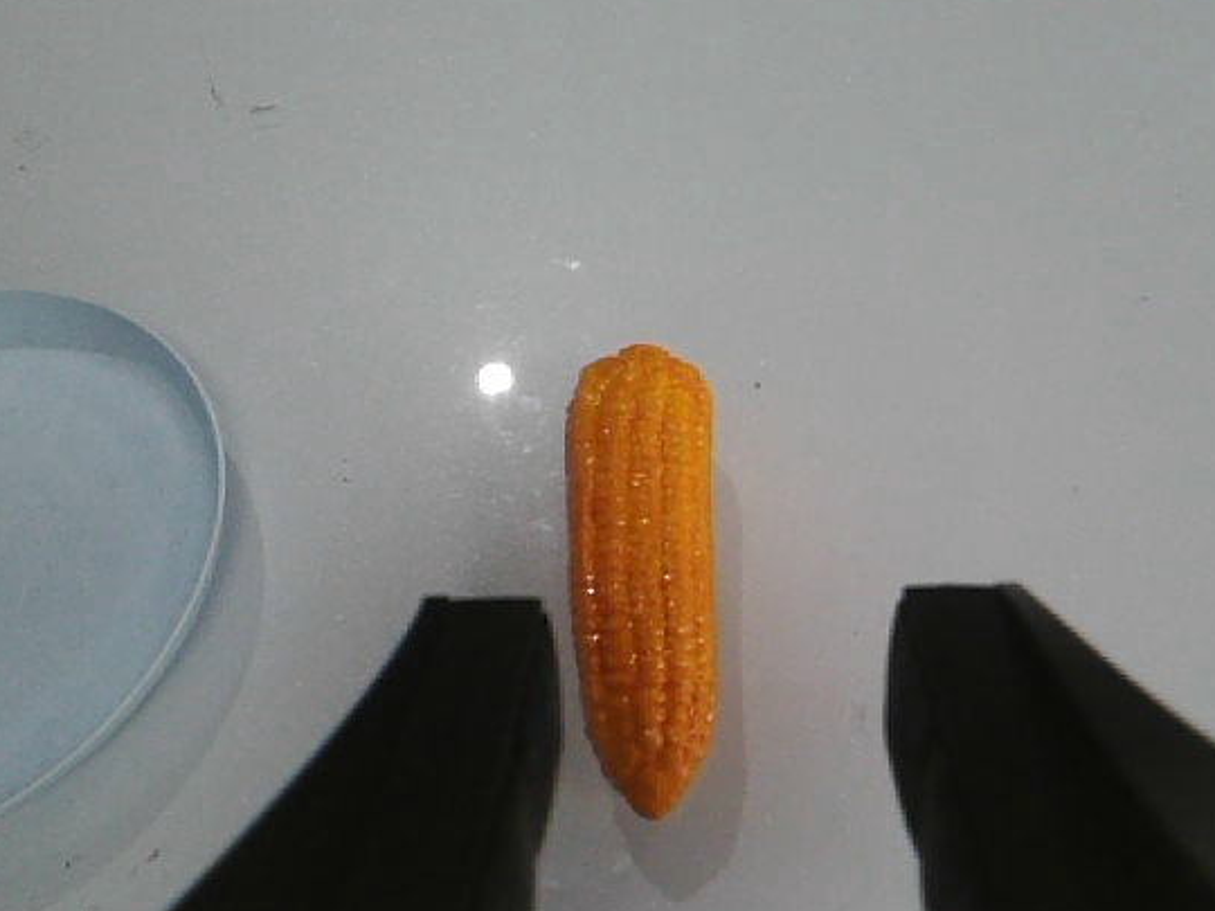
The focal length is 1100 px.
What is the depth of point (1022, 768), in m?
0.09
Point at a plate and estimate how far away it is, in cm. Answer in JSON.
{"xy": [104, 442], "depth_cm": 37.3}
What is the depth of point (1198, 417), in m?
0.38
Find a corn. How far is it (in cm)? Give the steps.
Position in the image: (640, 421)
Endpoints: (638, 345), (646, 815)
Size in the image = √((646 − 638)² + (815 − 345)²) = 470 px
Physical size ≈ 13.6 cm
Distance from the camera = focal length × physical size / size in the image = 1100 × 13.6 / 470 = 31.8 cm
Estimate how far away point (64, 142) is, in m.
0.44
